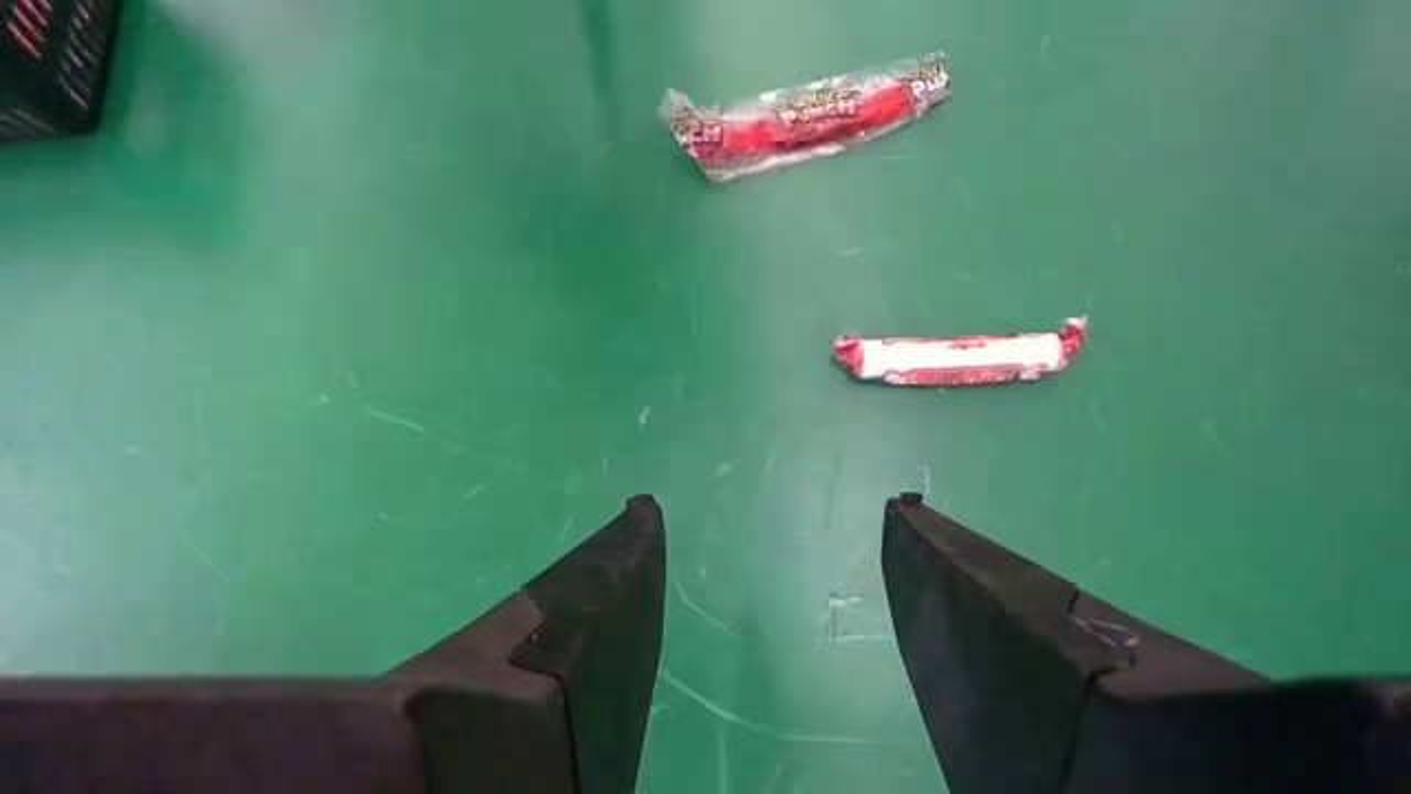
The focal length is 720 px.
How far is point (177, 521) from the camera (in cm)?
22.0
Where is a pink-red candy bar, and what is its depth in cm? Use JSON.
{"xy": [1021, 356], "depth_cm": 22.0}
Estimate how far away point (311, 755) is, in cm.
3.6
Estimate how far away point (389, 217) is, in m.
0.252
